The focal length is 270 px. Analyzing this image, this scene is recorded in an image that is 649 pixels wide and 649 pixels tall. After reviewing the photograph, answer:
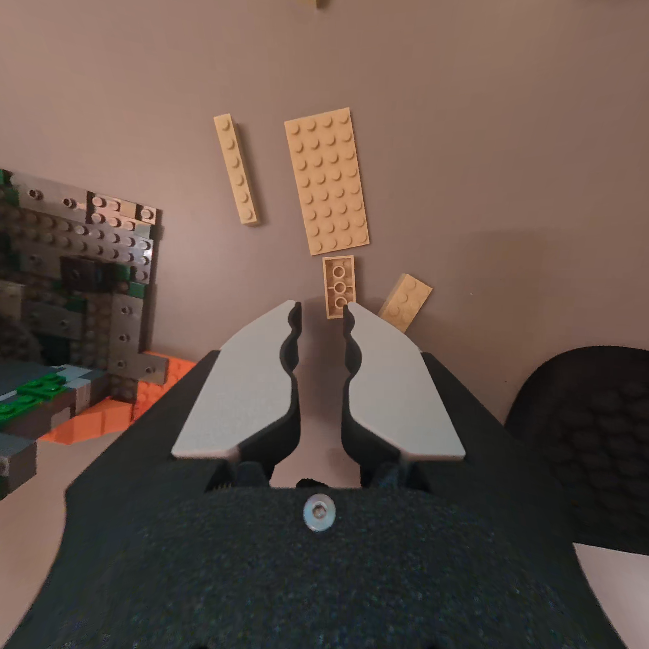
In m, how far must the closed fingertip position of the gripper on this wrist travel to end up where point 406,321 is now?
0.05

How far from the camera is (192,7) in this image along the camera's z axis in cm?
12.4

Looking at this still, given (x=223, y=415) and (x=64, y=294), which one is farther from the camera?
(x=64, y=294)

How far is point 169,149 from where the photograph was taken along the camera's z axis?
138 millimetres

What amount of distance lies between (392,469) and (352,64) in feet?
0.56

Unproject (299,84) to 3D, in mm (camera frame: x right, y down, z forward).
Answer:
(-12, -116, 132)

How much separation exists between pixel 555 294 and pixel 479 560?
16.2cm

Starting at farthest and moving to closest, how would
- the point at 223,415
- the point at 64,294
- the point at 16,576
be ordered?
the point at 16,576 → the point at 64,294 → the point at 223,415

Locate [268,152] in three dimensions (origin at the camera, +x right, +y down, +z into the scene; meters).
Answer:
(-0.028, -0.087, 0.138)

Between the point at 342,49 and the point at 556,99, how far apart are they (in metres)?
0.11

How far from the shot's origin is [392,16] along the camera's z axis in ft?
0.41

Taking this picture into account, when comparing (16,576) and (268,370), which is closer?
(268,370)

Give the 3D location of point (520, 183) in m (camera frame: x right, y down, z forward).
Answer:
(0.101, -0.073, 0.141)

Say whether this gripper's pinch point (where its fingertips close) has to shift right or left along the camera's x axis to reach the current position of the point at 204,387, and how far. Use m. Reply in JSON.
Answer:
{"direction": "left", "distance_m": 0.033}

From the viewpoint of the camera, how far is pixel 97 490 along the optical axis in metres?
0.06

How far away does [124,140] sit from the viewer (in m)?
0.14

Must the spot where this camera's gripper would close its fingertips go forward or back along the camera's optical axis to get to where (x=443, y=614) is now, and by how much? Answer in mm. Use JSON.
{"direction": "back", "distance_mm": 105}

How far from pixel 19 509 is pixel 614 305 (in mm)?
399

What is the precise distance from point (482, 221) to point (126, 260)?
191 millimetres

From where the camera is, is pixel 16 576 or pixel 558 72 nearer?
pixel 558 72

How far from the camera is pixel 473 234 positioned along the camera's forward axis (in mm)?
147

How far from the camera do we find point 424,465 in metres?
0.06

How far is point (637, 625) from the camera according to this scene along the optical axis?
0.691 ft

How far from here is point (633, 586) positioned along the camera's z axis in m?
0.20

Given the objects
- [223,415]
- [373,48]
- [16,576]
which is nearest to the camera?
[223,415]

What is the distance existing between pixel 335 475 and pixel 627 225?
22.1 cm

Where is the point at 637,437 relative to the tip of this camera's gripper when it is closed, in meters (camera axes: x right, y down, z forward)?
(0.176, 0.072, 0.009)
